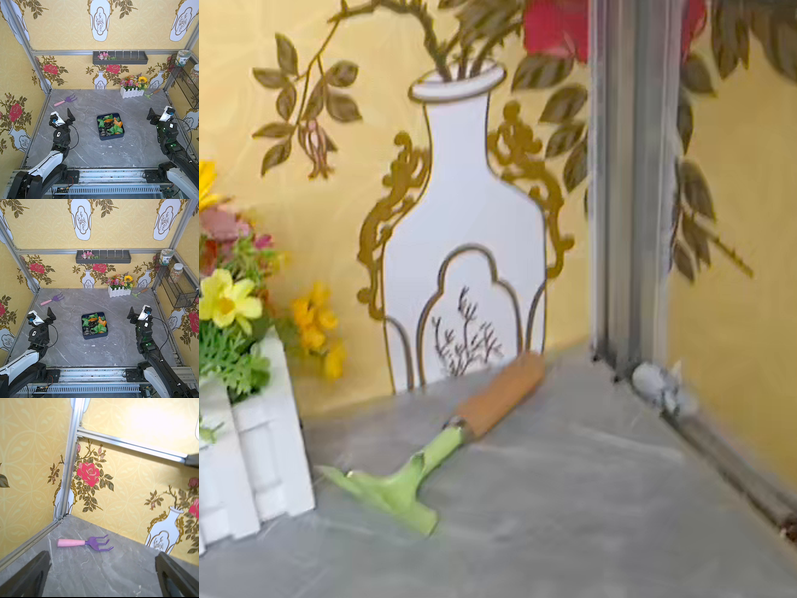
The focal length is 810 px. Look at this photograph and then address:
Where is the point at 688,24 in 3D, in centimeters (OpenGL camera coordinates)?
(10.4, 15.5, -57.2)

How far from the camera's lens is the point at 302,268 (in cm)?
57.1

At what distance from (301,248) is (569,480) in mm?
226

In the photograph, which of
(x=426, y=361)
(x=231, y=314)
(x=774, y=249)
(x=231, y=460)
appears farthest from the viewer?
(x=426, y=361)

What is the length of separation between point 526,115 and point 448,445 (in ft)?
0.730

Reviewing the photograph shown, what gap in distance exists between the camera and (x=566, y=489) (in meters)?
0.522

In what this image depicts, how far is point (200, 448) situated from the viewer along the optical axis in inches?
17.32

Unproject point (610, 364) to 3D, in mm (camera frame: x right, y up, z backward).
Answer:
(73, -47, -650)

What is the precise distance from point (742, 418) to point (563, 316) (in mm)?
152

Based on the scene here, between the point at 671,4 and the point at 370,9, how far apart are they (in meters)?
0.183

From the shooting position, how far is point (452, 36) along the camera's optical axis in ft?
1.848

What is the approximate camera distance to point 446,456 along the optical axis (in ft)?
1.788

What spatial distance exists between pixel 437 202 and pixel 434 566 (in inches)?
9.70

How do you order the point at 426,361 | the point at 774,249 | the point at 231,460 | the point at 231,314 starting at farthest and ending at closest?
the point at 426,361, the point at 774,249, the point at 231,460, the point at 231,314

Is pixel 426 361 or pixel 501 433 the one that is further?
pixel 426 361

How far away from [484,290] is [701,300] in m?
0.142

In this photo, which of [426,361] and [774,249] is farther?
[426,361]

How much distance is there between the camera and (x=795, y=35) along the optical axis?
498 millimetres

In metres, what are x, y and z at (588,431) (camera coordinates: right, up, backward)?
(0.052, -0.082, -0.572)

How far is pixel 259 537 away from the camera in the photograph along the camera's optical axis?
18.81 inches

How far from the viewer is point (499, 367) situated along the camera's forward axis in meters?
0.668

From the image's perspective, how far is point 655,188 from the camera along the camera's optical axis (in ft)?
2.022
